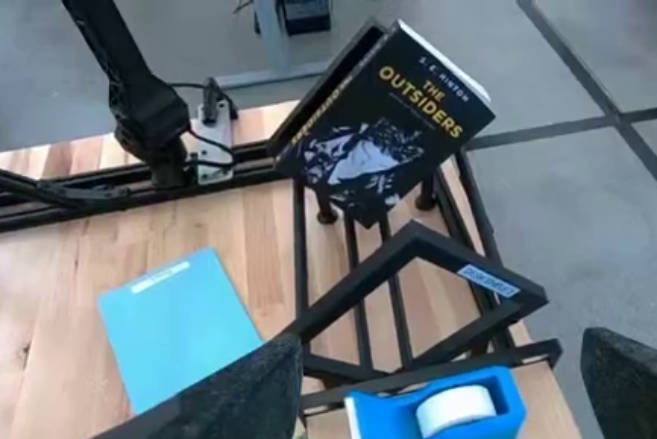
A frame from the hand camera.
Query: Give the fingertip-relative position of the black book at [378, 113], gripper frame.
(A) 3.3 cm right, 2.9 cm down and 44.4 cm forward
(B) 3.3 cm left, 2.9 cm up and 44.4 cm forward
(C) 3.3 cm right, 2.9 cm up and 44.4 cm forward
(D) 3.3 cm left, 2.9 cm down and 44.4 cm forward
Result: (B)
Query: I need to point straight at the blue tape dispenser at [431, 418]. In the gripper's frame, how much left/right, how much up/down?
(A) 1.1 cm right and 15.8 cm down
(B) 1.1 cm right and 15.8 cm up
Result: (A)
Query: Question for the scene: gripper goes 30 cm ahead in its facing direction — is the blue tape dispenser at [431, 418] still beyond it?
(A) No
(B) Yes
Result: (A)
